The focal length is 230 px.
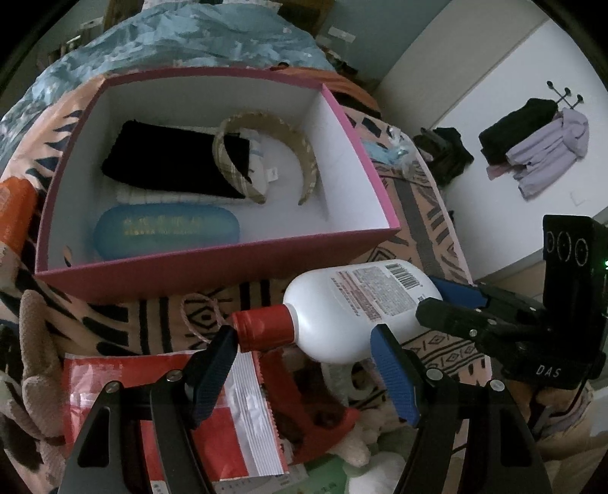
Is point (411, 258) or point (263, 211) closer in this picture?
point (263, 211)

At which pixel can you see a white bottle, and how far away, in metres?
(353, 308), 0.118 metres

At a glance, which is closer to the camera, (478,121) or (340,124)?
(340,124)

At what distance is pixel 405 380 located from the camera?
6.7 centimetres

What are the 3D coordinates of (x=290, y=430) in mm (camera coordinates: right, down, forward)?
(-11, 116, 139)

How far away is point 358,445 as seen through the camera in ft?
0.462

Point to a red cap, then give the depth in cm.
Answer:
(262, 329), 10.7 cm

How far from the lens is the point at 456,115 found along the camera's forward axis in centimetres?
106.0

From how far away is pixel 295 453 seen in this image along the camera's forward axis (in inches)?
5.14

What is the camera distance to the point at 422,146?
3.852 feet

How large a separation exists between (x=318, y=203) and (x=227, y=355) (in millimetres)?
231

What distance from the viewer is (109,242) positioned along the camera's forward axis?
5.93 inches

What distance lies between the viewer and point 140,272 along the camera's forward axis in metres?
0.125

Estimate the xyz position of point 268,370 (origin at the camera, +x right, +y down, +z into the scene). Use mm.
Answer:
(-27, 72, 154)

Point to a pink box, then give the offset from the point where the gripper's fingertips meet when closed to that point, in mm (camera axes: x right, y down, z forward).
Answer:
(213,262), offset (-61, -38, 17)

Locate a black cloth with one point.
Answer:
[171,160]

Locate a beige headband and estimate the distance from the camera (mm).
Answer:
(266, 152), 276 mm

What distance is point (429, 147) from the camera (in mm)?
1139

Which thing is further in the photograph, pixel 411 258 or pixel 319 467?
pixel 411 258

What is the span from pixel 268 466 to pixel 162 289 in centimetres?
15.3

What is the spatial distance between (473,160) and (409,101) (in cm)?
72.7

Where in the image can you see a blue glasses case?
(167,230)

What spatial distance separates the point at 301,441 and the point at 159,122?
377mm
